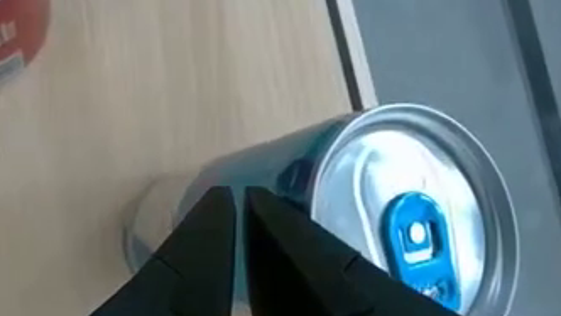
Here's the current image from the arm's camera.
How far into the scene is the spot at pixel column 210, row 85, counting from the camera? Answer in a sentence. That's 241 mm.
Range to the spot at pixel column 137, row 142? Tell me briefly. About 226 mm from the camera.
what is distance of the spot at pixel column 348, row 235 to the camera
Answer in a sentence. That's 106 mm.
I wonder if the spot at pixel column 267, row 228 is further away from the camera than the spot at pixel column 524, row 17. Yes or no? No.
